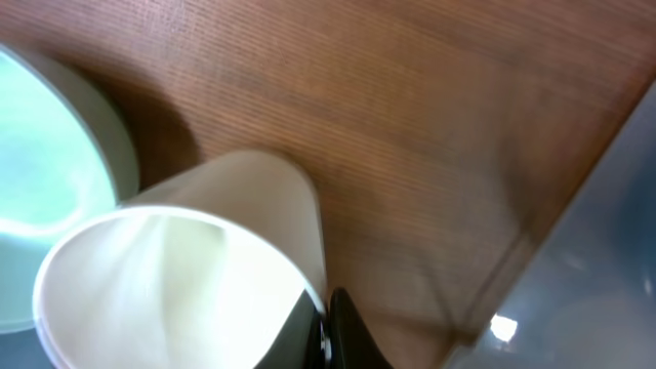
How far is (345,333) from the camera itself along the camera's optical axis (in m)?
0.07

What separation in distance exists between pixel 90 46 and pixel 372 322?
0.667 ft

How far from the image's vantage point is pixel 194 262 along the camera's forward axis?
0.14 m

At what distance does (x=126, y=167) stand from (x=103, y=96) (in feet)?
0.10

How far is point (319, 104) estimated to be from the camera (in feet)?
0.51

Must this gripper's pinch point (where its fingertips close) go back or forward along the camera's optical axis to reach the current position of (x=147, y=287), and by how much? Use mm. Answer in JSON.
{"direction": "forward", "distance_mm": 24}

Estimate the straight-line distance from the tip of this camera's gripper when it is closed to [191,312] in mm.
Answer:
66

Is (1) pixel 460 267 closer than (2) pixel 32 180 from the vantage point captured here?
No

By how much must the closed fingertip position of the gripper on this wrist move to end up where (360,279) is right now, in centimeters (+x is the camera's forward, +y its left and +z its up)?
(9.8, -1.9, -2.1)

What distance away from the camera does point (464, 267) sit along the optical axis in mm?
196

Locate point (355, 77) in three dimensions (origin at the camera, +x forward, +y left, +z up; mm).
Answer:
(151, -12, 49)

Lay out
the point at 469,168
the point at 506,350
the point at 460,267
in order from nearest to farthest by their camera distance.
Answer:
the point at 469,168, the point at 460,267, the point at 506,350

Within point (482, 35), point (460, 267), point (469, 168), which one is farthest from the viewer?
point (460, 267)

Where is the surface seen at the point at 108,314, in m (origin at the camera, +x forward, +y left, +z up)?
(0.103, 0.069, -0.040)

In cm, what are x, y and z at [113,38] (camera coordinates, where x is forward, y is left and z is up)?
(13.8, 9.0, 6.1)

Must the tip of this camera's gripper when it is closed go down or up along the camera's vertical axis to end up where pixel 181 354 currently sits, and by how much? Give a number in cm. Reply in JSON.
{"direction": "down", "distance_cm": 2.7}

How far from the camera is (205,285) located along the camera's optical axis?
0.463ft

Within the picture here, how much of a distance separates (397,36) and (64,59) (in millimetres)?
143

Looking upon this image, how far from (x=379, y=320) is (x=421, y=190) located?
8.9cm

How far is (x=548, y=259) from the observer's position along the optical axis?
0.20 meters

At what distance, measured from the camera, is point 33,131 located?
0.15 m

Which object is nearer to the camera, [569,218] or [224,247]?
[224,247]

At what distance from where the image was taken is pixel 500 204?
18.2 centimetres

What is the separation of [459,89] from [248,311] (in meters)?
0.14

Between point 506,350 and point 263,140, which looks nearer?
point 263,140

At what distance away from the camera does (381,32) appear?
144 mm

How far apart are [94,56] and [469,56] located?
0.538 feet
